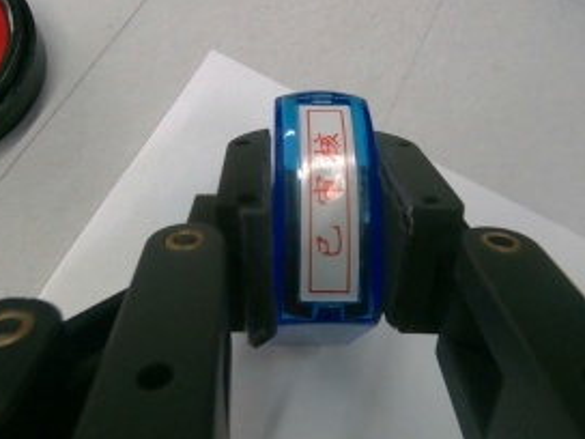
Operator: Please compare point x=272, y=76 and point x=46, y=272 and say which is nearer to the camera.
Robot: point x=46, y=272
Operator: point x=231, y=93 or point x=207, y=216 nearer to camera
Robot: point x=207, y=216
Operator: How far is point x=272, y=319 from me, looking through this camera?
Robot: 8.8 centimeters
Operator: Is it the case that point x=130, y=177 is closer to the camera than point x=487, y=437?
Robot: no
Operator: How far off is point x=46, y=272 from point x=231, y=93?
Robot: 7.6 centimeters
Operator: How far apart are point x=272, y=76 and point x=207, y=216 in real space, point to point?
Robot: 8.4 centimeters
